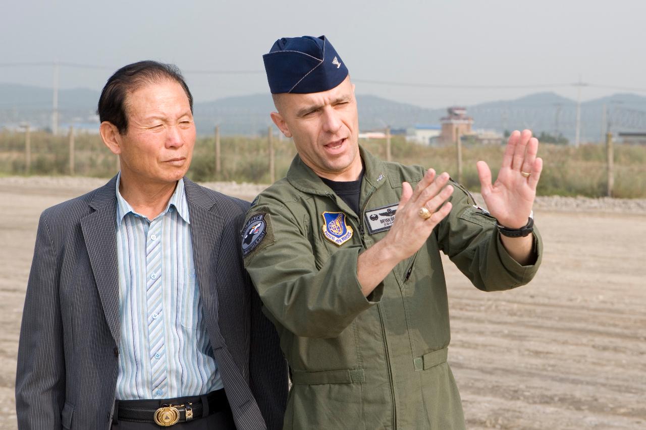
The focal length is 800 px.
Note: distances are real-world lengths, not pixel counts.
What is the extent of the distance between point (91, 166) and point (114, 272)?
96.2ft

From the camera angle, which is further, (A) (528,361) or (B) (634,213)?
(B) (634,213)

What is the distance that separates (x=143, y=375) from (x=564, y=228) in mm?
12405

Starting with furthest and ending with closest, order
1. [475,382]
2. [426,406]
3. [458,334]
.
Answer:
[458,334] > [475,382] > [426,406]

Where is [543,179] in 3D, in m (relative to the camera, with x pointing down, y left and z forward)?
(-0.95, -5.86, 21.38)

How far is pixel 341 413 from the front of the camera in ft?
7.98

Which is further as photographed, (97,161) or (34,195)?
(97,161)

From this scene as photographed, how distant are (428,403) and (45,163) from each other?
30.5 m

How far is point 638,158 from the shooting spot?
2866 cm

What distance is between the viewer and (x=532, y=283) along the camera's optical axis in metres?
9.56

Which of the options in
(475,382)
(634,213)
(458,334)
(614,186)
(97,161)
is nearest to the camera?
(475,382)

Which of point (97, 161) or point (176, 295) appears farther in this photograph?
point (97, 161)

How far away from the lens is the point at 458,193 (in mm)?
2658

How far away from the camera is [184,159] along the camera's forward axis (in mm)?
2807

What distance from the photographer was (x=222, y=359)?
8.93ft

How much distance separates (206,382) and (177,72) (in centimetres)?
112

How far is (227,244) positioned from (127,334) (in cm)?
48

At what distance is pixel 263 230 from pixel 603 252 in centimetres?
1013

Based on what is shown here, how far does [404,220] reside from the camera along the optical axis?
215cm

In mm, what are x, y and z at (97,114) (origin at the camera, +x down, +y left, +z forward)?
(-375, 838, 2986)

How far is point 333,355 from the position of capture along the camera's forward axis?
244 centimetres

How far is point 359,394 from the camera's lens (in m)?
2.42

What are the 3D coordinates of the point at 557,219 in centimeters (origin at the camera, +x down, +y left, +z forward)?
(8, -452, 1548)
